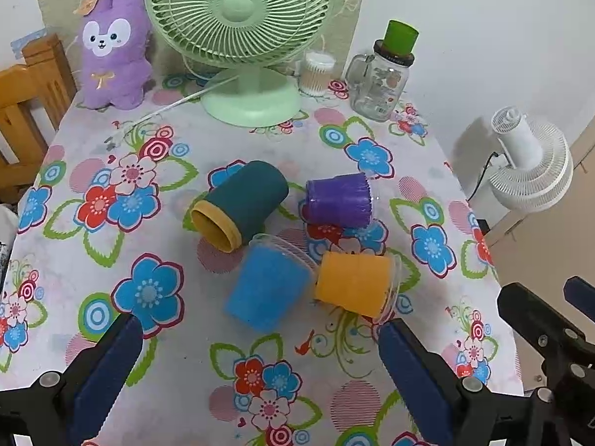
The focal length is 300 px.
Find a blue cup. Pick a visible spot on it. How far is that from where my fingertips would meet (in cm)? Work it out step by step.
Where the fingertips would meet: at (257, 309), depth: about 13.1 cm
Blue cup: at (268, 287), depth: about 27.6 cm
Forward = object depth - fingertip depth = 27.6 - 13.1 = 14.5 cm
Right of the fingertips: about 0.9 cm
Down from the fingertips: about 1.7 cm
Distance = sqrt(forward^2 + right^2 + down^2) = sqrt(14.5^2 + 0.9^2 + 1.7^2) = 14.6 cm
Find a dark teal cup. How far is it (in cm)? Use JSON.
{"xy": [241, 203], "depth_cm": 32.4}
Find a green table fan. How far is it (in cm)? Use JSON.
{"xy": [241, 11], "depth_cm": 25.9}
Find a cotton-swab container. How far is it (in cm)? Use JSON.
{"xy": [316, 72], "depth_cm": 48.2}
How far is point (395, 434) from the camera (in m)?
0.253
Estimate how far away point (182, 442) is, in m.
0.241
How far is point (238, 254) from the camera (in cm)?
35.2
